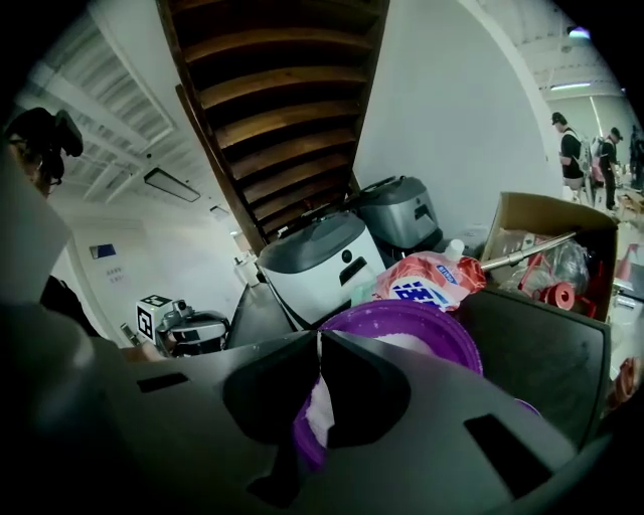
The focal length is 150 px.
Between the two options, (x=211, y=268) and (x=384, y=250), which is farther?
(x=211, y=268)

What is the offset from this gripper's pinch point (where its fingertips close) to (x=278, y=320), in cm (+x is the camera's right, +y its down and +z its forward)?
(-61.0, 88.7, 199.4)

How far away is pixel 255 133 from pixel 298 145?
1.350ft

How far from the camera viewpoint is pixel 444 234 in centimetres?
109.3

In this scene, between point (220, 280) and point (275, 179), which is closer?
point (275, 179)

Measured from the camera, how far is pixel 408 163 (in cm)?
103.4

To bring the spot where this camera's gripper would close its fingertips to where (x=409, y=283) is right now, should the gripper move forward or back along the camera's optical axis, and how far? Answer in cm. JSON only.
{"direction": "forward", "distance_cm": 13.7}

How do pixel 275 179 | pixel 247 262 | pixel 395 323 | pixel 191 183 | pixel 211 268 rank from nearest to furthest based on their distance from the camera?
1. pixel 395 323
2. pixel 275 179
3. pixel 191 183
4. pixel 211 268
5. pixel 247 262

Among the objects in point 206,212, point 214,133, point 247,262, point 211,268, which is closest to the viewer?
point 214,133

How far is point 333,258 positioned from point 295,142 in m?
1.11

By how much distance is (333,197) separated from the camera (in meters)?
1.96

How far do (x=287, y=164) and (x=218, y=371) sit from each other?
4.828 feet

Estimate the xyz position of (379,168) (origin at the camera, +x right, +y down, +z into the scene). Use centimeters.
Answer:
(58.4, -86.4, 130.6)

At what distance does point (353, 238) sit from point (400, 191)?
52.2 cm

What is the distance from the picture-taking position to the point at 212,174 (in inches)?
85.96

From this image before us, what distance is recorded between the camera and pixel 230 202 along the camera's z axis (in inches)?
55.49

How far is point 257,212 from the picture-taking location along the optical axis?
1488 mm

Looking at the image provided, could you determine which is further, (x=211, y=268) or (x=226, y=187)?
(x=211, y=268)

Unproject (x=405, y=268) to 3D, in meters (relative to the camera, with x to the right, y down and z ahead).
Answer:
(0.147, 0.020, 0.242)

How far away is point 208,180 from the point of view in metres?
2.29

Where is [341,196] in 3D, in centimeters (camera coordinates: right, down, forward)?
(29.8, -83.3, 200.8)

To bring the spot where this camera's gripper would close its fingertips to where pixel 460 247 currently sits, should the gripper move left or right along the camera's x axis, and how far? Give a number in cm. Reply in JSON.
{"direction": "right", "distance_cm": 19.2}

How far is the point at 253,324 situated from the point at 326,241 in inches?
93.26

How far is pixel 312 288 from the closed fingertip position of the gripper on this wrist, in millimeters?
463

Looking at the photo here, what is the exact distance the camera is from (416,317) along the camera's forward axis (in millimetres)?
148

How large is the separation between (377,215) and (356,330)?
2.923 feet

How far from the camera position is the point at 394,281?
256 mm
